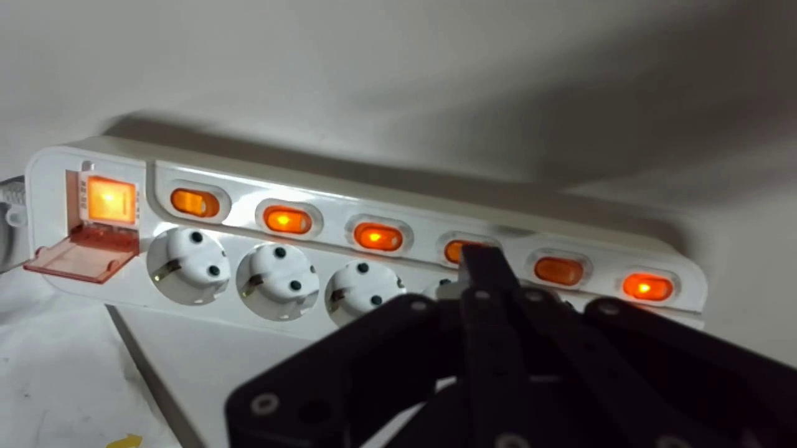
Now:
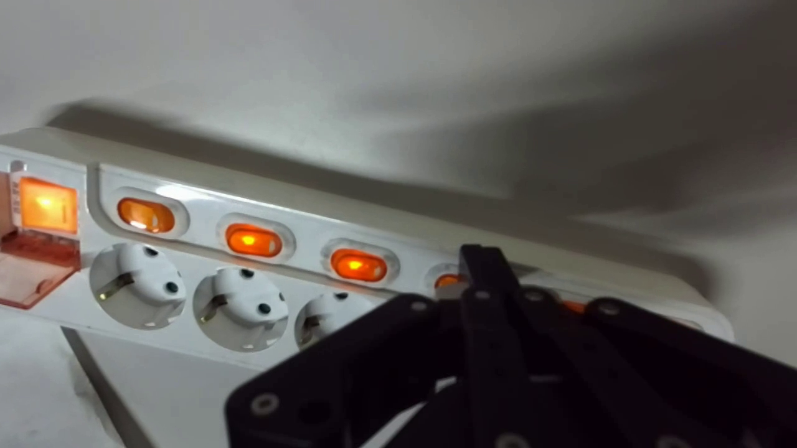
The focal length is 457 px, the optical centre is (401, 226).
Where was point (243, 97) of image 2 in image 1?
[270, 101]
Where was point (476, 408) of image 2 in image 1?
on the gripper
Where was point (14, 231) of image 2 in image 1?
[80, 225]
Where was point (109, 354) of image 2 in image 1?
[154, 341]
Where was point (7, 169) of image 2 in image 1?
[78, 169]
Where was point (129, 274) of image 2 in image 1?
[177, 260]
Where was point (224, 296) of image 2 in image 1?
[260, 276]
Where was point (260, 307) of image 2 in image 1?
[292, 284]
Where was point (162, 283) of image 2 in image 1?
[206, 267]
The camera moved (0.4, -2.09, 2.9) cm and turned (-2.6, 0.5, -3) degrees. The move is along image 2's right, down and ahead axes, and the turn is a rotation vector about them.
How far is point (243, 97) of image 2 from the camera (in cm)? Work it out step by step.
In image 1: (270, 101)
Lens distortion: small
Without the rotation = (270, 101) rotated by (2.6, -0.5, 3) degrees = (271, 71)
Shift in x = 271 - 243 = 28 px
Pixels from centre = 271 - 401 = -130 px
Depth = (focal length * move right - pixels from centre * move ahead) / shift = (457 * 0.4 - (-130) * 2.9) / 28 = (182.8 - (-377)) / 28 = 559.8 / 28 = 20.0 cm
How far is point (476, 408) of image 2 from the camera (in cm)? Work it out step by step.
In image 1: it moves with the camera, so can't triangulate
Depth ≈ 7.7 cm
